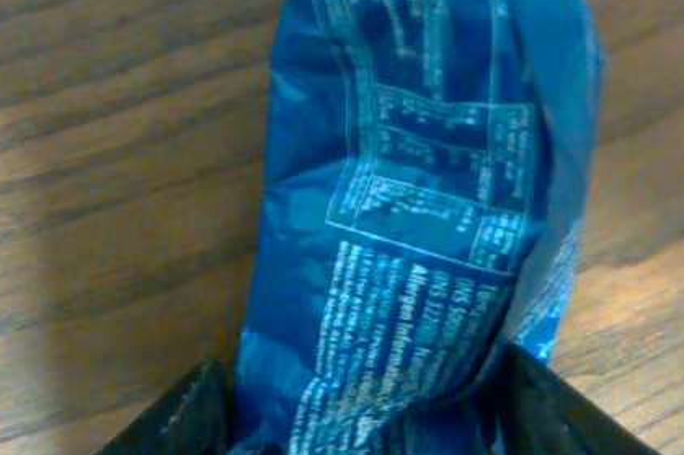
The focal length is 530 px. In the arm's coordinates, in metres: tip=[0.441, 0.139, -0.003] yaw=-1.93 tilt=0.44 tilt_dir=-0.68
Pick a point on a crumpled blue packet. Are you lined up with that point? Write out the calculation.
Crumpled blue packet: pixel (417, 209)
Going straight down, the gripper lands at: (345, 400)
Gap right in the picture ≈ 0.007 m
Gap up in the picture ≈ 0.035 m
Picture right, in the arm's axes = (cos(yaw), sin(yaw)) = (cos(-1.93), sin(-1.93)) = (-0.352, -0.936)
Picture up, in the arm's axes = (-sin(yaw), cos(yaw)) = (0.936, -0.352)
Move = gap right × picture right + gap up × picture up = 0.007 × (-0.352, -0.936) + 0.035 × (0.936, -0.352) = (0.030, -0.019) m
New position = tip + move = (0.441, 0.139) + (0.030, -0.019) = (0.471, 0.120) m
Length of the move = √(0.030² + (-0.019)²) = 0.036 m
Lined up (within 0.02 m)? 0.036 ≥ 0.02, so no
